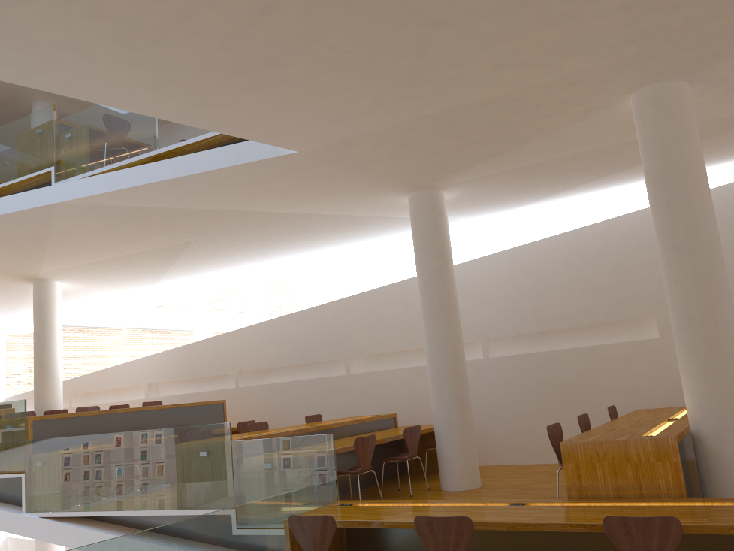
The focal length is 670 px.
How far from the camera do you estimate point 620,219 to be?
322 inches

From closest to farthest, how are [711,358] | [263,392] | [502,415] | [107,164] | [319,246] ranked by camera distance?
[711,358], [107,164], [502,415], [319,246], [263,392]

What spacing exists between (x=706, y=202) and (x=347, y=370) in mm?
6147

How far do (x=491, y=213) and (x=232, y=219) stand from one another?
3.36m

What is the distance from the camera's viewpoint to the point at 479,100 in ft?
17.0

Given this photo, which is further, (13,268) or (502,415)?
(13,268)

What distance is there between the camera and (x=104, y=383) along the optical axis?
12787 mm

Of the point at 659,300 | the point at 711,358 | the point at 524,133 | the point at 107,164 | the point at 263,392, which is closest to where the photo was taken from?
the point at 711,358

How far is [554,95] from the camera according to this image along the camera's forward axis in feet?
16.9

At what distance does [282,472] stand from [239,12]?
12.8 ft

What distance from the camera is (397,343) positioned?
9604 millimetres

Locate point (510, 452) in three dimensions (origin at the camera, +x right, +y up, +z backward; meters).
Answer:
(1.85, -2.27, -8.59)

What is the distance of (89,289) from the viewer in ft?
38.5

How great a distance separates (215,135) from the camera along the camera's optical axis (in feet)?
21.8

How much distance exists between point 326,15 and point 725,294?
336 centimetres

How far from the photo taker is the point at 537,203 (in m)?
8.45

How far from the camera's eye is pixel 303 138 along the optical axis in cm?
576

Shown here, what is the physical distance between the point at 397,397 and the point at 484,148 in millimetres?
4430

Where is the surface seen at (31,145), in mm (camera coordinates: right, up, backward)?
(-3998, 1551, -7922)

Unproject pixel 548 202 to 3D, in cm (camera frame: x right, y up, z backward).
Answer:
(231, 93, -849)

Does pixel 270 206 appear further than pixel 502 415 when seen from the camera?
No

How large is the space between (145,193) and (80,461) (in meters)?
2.91

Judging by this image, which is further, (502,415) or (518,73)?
(502,415)
